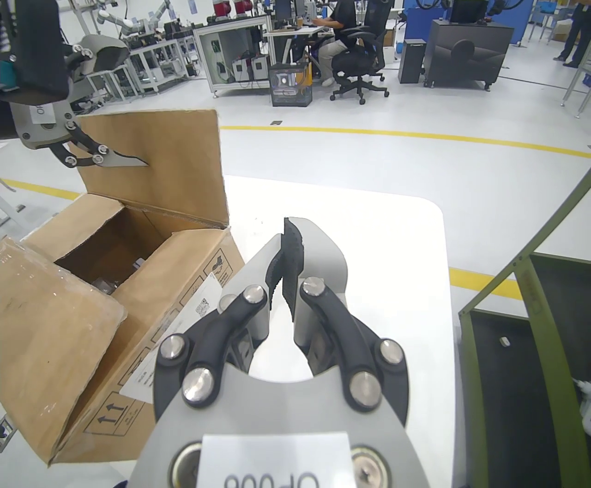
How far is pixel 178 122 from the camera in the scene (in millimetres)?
217

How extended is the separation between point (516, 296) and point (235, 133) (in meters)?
2.515

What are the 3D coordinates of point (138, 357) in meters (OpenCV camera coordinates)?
(-0.128, 0.103, 0.186)

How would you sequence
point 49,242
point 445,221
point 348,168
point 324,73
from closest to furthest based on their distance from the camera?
point 49,242
point 445,221
point 348,168
point 324,73

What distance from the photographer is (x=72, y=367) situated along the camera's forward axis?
0.167 meters

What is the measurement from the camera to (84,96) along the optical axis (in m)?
4.000

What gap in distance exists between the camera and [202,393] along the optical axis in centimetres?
5.5

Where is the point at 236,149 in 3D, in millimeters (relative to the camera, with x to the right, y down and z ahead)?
(-488, -836, 2098)

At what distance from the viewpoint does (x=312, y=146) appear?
1942 millimetres

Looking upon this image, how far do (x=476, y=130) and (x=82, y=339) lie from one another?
266.1 centimetres

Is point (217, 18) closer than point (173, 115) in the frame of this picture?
No

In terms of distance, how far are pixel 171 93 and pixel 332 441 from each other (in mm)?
5188

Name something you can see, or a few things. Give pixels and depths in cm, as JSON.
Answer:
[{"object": "box", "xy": [69, 300], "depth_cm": 20.8}]

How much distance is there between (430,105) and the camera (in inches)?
87.89

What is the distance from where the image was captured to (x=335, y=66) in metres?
2.453

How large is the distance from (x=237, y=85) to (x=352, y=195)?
11.146ft

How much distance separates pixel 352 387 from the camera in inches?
2.22

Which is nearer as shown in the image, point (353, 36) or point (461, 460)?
point (461, 460)
